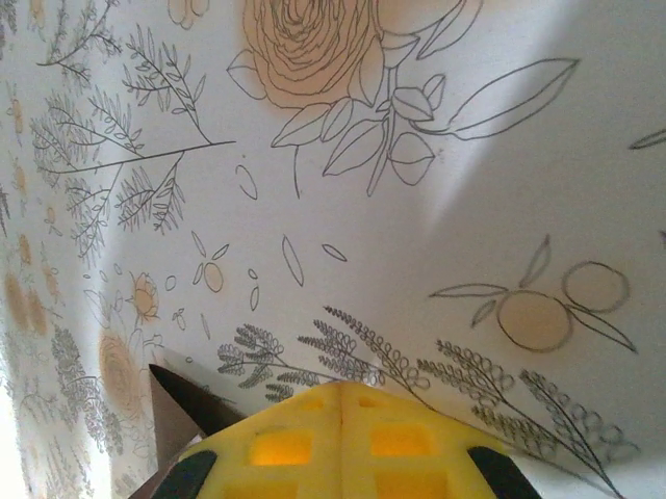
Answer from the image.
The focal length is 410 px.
Given 10 cm, is the spot at pixel (x=535, y=277) nearer the camera than that? Answer yes or no. yes
How long would a straight line from the spot at pixel (x=514, y=189) to the spot at pixel (x=354, y=137) be? Answer in a sentence. It's about 3.4 cm.
Which is the closer of the two, the spot at pixel (x=354, y=137) or the spot at pixel (x=76, y=404)? Answer in a sentence. The spot at pixel (x=354, y=137) is nearer.
If you measured straight from the spot at pixel (x=580, y=237) to the spot at pixel (x=535, y=277) with a ruler, what would you get? Tell me briefly. 0.9 cm
How much is the distance from the spot at pixel (x=76, y=404) to the spot at pixel (x=171, y=427)? Answer in a sentence. I'd say 12.7 cm.
Guess how far the spot at pixel (x=514, y=189) is from the lens. Tell me briefly. 6.7 cm.
How much distance separates the camera from the spot at pixel (x=490, y=377)? Answer in a sentence. The spot at pixel (x=490, y=377) sits about 7.5 cm away.
does the spot at pixel (x=580, y=237) sit closer to the lens than the spot at pixel (x=171, y=427) does
Answer yes or no. yes
